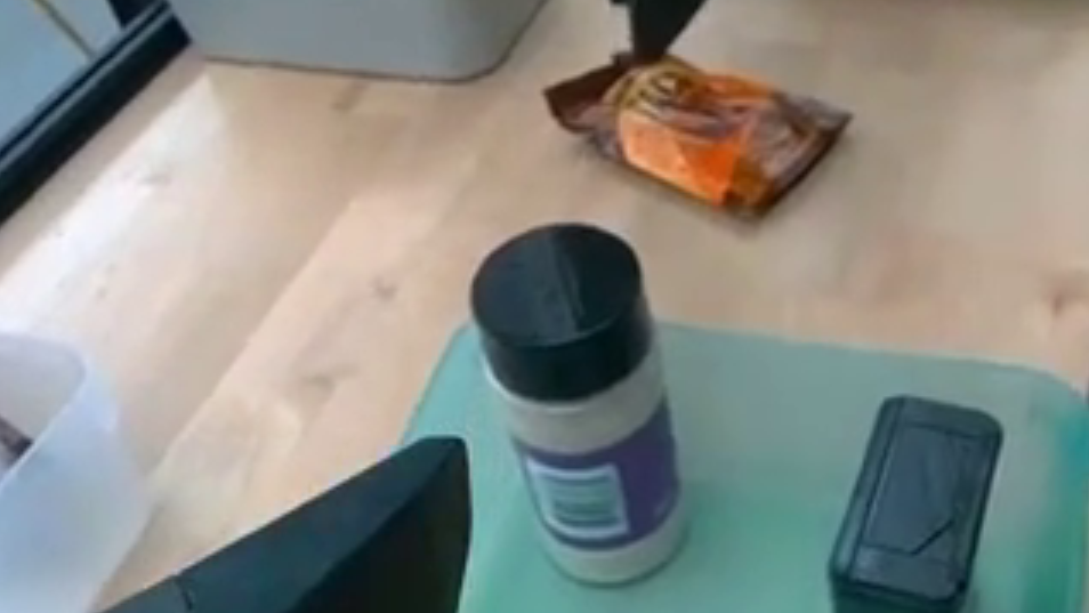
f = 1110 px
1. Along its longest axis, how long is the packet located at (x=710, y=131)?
0.127 m
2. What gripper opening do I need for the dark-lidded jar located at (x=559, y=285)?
0.042 m
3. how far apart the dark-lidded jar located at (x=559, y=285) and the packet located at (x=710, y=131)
0.196 m
